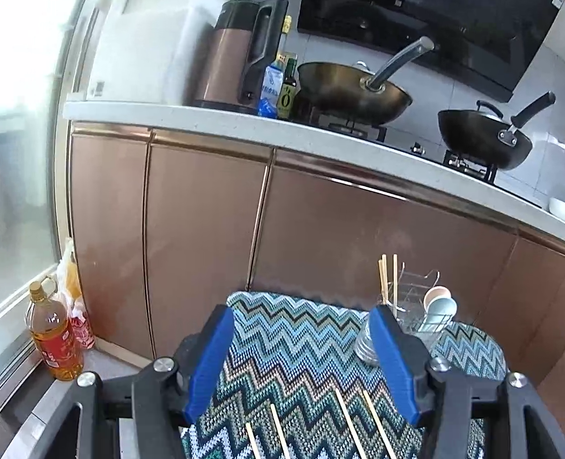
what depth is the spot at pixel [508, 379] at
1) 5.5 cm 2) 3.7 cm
1
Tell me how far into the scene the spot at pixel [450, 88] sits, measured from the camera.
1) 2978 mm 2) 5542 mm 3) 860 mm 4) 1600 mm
3
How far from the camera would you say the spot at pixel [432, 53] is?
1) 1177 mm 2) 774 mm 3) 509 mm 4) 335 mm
2
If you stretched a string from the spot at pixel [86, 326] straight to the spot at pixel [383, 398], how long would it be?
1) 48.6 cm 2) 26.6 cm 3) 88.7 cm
3
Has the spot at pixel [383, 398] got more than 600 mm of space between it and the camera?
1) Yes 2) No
2
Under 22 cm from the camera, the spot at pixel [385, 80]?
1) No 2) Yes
1
